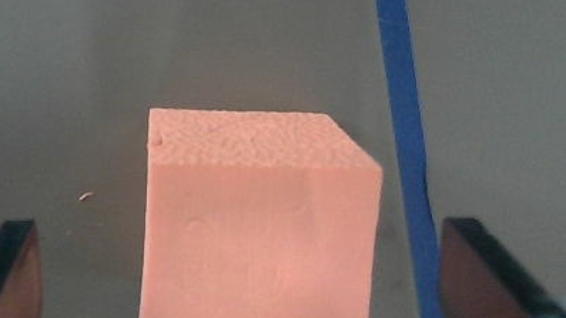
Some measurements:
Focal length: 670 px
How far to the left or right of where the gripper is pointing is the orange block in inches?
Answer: Right: 0.2 inches
